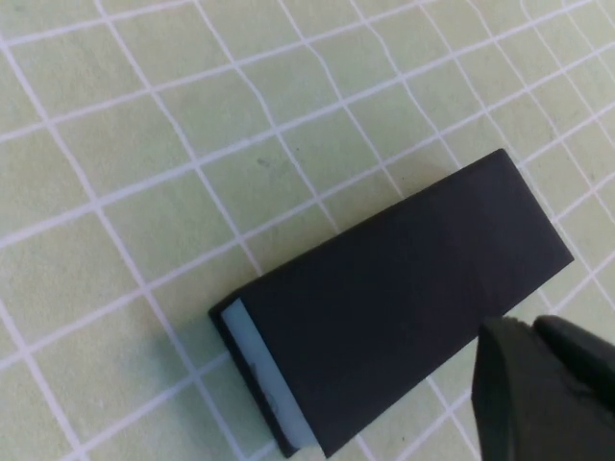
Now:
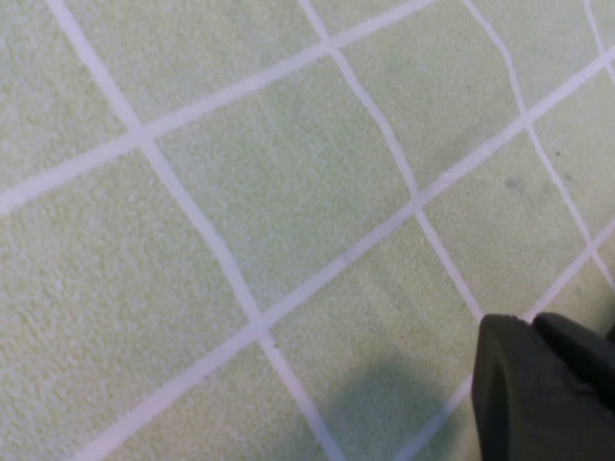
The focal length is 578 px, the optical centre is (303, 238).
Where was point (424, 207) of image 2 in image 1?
[201, 167]
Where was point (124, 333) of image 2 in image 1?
[31, 197]
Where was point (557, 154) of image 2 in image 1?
[297, 149]
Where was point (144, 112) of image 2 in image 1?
[50, 113]
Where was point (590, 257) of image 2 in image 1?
[316, 203]
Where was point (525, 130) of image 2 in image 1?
[275, 135]
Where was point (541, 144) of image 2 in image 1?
[285, 143]
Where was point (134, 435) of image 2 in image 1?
[31, 237]
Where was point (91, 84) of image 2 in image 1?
[28, 101]
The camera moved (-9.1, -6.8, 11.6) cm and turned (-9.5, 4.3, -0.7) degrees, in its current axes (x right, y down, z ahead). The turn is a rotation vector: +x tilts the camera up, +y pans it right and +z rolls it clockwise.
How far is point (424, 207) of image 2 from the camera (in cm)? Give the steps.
In image 1: (201, 167)
Lens distortion: small
Corrected for the turn = (201, 167) rotated by (9.5, -4.3, 0.7) degrees = (153, 63)
Parallax in x = 153 - 424 = -271 px
Pixels from centre = 153 - 303 = -150 px
Depth = (focal length * move right - pixels from centre * move ahead) / parallax = (578 * (-9.1) - (-150) * 11.6) / (-271) = (-5259.8 - (-1740)) / (-271) = -3519.8 / (-271) = 13.0 cm
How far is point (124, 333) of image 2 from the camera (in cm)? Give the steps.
In image 1: (31, 197)
Lens distortion: small
Corrected for the turn = (31, 197) rotated by (9.5, -4.3, 0.7) degrees = (-31, 91)
Parallax in y = 91 - 333 = -242 px
Pixels from centre = 91 - 238 = -147 px
Depth = (focal length * move down - pixels from centre * move ahead) / parallax = (578 * (-6.8) - (-147) * 11.6) / (-242) = (-3930.4 - (-1705.2)) / (-242) = -2225.2 / (-242) = 9.2 cm
